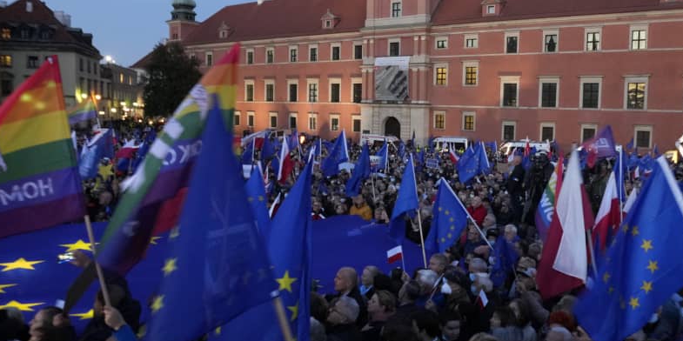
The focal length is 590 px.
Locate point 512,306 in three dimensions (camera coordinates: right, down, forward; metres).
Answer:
(1.37, 1.09, 4.63)

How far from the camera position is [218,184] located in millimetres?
2689

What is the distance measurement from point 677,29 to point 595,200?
26.8 m

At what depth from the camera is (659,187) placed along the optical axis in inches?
176

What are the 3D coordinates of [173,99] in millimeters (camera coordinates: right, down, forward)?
(-12902, -5430, 46478)

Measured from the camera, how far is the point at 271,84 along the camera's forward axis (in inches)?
2047

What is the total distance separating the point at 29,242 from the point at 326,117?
39636 millimetres

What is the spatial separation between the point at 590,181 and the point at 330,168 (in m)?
6.79

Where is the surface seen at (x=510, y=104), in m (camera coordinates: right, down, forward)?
(11.31, -4.38, 39.19)

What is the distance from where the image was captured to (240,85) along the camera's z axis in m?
53.5

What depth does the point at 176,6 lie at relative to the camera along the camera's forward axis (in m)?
62.9

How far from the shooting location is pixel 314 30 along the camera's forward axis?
162ft

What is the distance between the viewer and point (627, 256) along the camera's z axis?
4474 millimetres

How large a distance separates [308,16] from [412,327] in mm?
50102

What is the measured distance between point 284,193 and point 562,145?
29079 millimetres

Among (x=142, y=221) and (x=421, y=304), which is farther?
(x=421, y=304)

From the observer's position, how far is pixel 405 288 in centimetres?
539

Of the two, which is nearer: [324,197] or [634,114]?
[324,197]

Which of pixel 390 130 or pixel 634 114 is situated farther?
pixel 390 130

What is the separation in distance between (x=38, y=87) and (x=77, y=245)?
5.90 metres

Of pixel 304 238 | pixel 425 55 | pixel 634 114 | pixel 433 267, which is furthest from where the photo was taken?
pixel 425 55

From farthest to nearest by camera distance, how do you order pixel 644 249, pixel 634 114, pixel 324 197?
pixel 634 114 > pixel 324 197 > pixel 644 249

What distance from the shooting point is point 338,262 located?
9.72 meters
